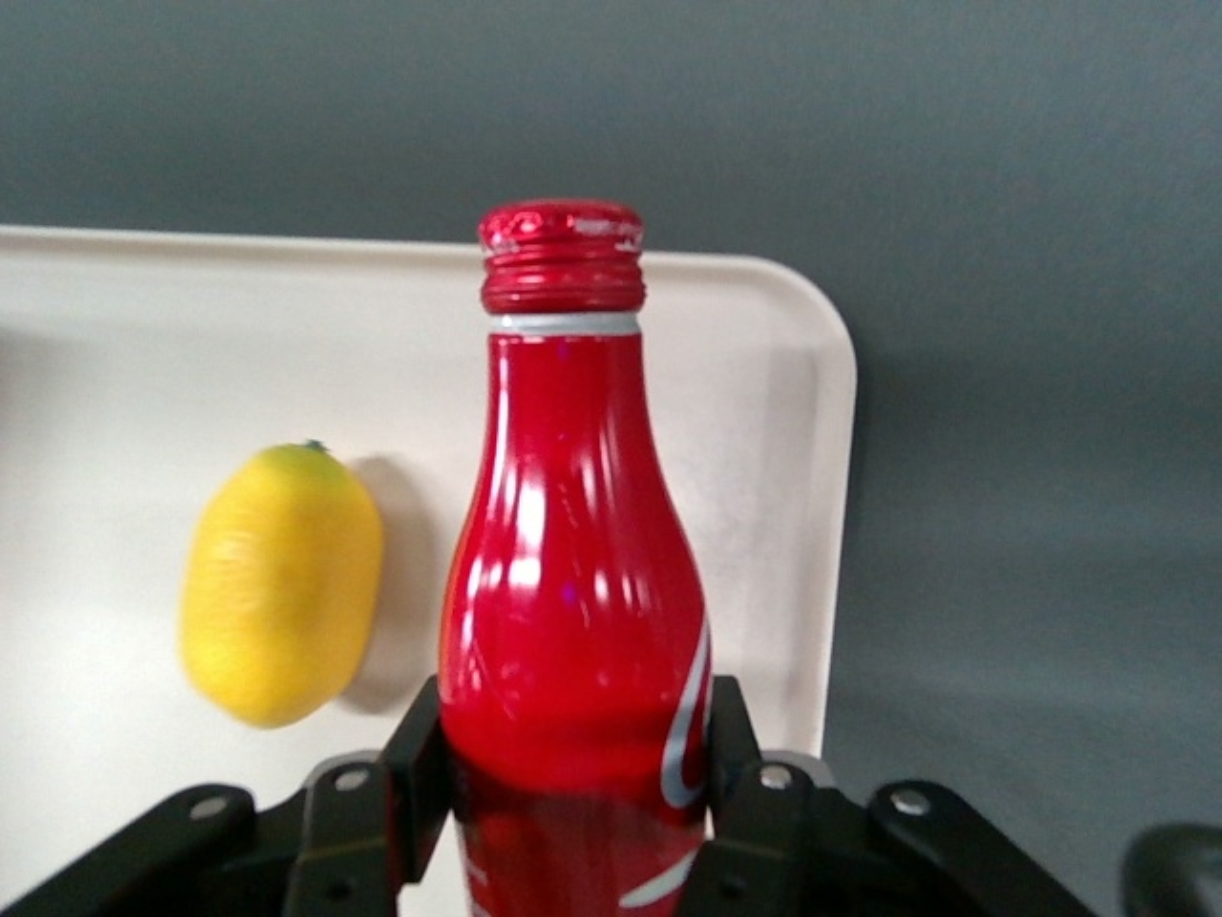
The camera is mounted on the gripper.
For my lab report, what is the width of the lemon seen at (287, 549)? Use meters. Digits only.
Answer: 0.047
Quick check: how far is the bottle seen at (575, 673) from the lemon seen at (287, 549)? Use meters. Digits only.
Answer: 0.109
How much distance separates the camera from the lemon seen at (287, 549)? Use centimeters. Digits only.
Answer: 18.4
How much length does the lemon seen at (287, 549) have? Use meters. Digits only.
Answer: 0.074
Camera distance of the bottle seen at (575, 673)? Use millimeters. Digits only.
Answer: 107
